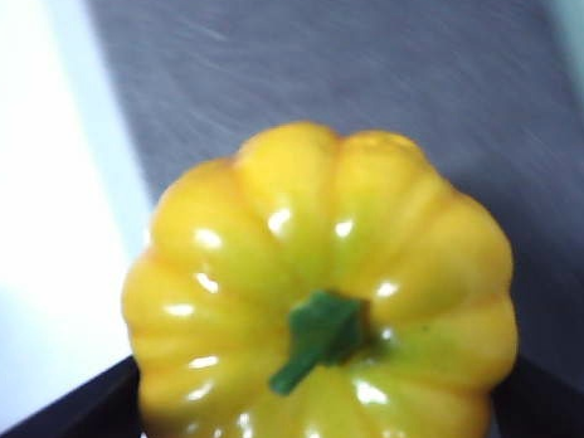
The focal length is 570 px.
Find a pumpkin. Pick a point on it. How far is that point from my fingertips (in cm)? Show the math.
Where the fingertips would meet: pixel (324, 367), depth ≈ 12.3 cm
Pumpkin: pixel (324, 321), depth ≈ 9.3 cm
Forward = object depth - fingertip depth = 9.3 - 12.3 = -3.0 cm
Right of the fingertips ≈ 0.0 cm
Down from the fingertips ≈ -1.5 cm
Total distance = sqrt(forward^2 + right^2 + down^2) = sqrt((-3.0)^2 + 0.0^2 + (-1.5)^2) = 3.4 cm
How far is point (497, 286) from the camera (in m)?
0.102
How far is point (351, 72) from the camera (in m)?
0.205
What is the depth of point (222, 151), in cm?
21.0
